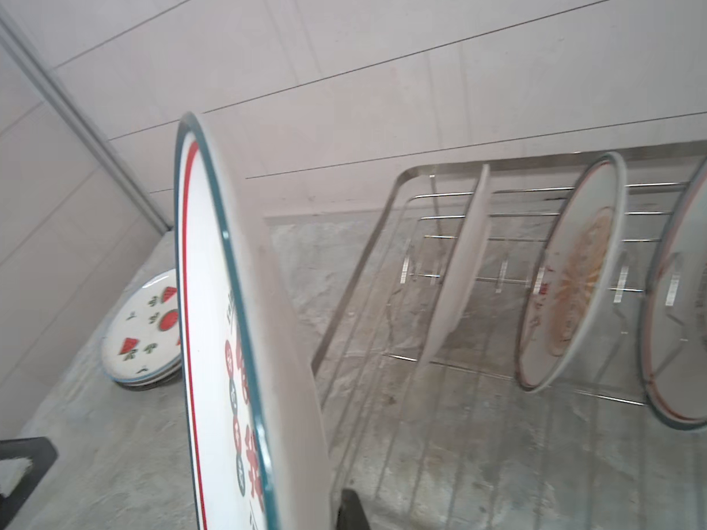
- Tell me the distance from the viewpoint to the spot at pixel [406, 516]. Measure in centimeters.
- About 33.3 cm from the camera.
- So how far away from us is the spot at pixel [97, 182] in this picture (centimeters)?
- It's roughly 74.6 cm from the lens.
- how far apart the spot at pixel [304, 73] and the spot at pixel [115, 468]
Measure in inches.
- It comes to 21.5 in.
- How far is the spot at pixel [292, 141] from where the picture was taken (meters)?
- Maybe 0.615 m.
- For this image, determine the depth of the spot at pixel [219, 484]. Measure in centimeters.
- Close to 17.9 cm.
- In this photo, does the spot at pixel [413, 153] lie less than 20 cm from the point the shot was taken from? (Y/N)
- N.
